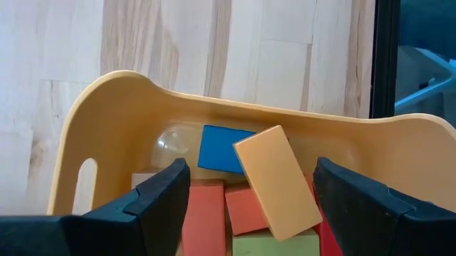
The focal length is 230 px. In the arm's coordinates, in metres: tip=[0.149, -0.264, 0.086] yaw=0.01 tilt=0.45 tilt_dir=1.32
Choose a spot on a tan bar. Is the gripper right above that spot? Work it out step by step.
Tan bar: at (276, 180)
Where the gripper would land: (240, 166)
Error right in the image ≈ 0.023 m
Error up in the image ≈ -0.009 m
Image right, in the arm's axes = (cos(yaw), sin(yaw)) = (cos(0.01), sin(0.01)) = (1.000, 0.010)
Image up, in the arm's axes = (-sin(yaw), cos(yaw)) = (-0.010, 1.000)
Move = error right · image right + error up · image up = 0.023 · (1.000, 0.010) + (-0.009) · (-0.010, 1.000) = (0.023, -0.009) m
New position = tip + move = (0.149, -0.264) + (0.023, -0.009) = (0.172, -0.273) m
Distance to move = √(0.023² + (-0.009)²) = 0.025 m
Lined up (within 0.02 m)? 0.025 ≥ 0.02, so no
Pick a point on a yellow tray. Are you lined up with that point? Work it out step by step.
Yellow tray: at (107, 107)
Where the gripper would land: (240, 166)
Error right in the image ≈ -0.075 m
Error up in the image ≈ 0.034 m
Image right, in the arm's axes = (cos(yaw), sin(yaw)) = (cos(0.01), sin(0.01)) = (1.000, 0.010)
Image up, in the arm's axes = (-sin(yaw), cos(yaw)) = (-0.010, 1.000)
Move = error right · image right + error up · image up = -0.075 · (1.000, 0.010) + 0.034 · (-0.010, 1.000) = (-0.075, 0.033) m
New position = tip + move = (0.149, -0.264) + (-0.075, 0.033) = (0.074, -0.231) m
Distance to move = √((-0.075)² + 0.033²) = 0.082 m
Lined up (within 0.02 m)? 0.082 ≥ 0.02, so no
